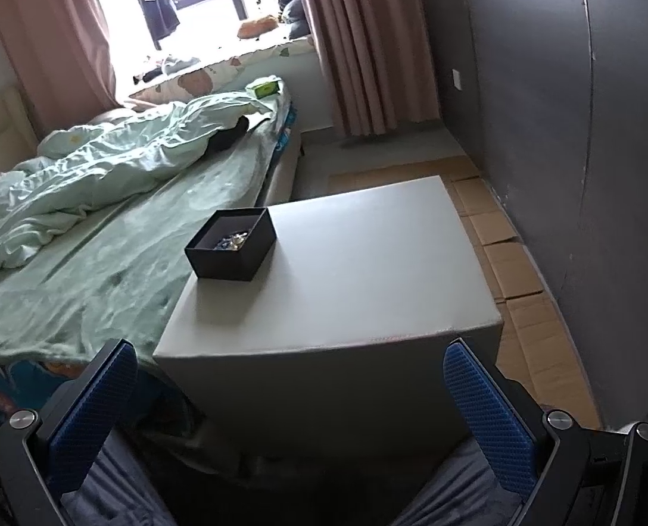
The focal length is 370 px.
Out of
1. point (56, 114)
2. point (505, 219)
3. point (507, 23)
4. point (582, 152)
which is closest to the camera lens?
point (582, 152)

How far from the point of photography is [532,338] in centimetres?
78.8

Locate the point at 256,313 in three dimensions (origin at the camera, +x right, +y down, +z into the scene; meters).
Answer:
(-0.086, 0.065, 0.465)

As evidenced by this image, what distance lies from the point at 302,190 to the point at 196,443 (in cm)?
131.1

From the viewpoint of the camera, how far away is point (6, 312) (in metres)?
0.601

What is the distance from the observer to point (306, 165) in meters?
1.859

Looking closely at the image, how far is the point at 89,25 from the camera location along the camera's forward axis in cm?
142.9

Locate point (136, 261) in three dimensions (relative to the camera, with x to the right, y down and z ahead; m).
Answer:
(-0.354, 0.001, 0.633)

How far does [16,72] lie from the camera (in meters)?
1.573

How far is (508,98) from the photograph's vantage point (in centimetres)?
91.7

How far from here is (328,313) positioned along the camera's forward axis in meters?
0.439

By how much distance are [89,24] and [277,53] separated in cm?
113.1

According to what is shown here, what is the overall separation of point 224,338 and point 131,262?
0.327 metres

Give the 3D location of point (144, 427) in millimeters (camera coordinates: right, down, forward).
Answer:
(-284, 275, 504)

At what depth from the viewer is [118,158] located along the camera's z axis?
3.166 ft

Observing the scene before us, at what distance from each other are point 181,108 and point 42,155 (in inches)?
31.06

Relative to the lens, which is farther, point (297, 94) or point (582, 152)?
point (297, 94)

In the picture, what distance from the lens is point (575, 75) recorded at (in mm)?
533

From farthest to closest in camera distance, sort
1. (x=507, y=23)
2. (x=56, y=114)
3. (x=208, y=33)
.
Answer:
(x=208, y=33), (x=56, y=114), (x=507, y=23)

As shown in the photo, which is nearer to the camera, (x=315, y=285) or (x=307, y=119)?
(x=315, y=285)

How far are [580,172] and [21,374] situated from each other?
1195 millimetres

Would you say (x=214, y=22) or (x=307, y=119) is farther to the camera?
(x=214, y=22)

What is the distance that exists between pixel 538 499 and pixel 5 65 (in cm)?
312.0
